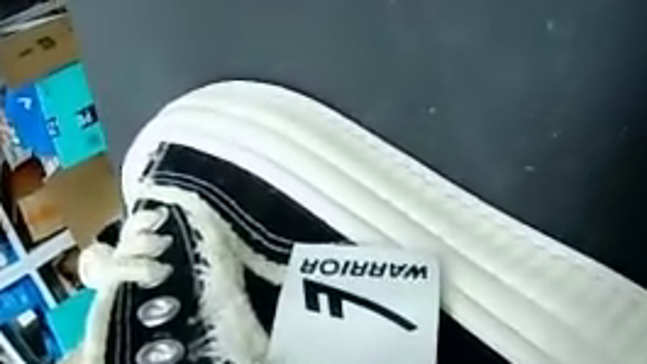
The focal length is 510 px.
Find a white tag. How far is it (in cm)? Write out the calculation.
Location: (347, 316)
Edge pixels: (277, 312), (437, 325)
Apparent size = √((437 - 277)² + (325 - 312)²) = 161 px
Actual size ≈ 3.5 cm
Depth = focal length × actual size / apparent size = 510 × 3.5 / 161 = 11.1 cm
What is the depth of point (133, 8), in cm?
25.7
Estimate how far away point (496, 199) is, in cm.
12.9
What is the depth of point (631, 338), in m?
0.091
